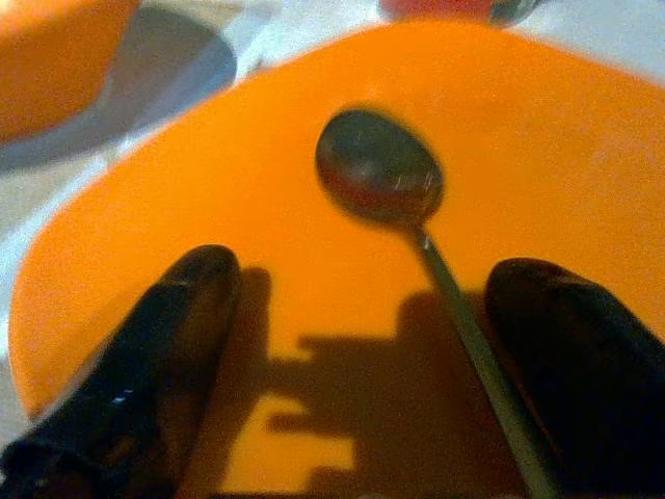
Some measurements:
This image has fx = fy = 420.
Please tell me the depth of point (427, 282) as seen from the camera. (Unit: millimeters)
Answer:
111 millimeters from the camera.
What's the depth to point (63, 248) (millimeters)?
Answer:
Estimated at 110 millimeters.
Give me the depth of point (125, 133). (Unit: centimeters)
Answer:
The depth is 17.6 centimeters.
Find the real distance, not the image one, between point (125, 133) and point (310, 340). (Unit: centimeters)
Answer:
13.0 centimeters or so.
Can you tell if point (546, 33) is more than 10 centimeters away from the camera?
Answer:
yes
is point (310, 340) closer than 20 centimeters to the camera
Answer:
yes
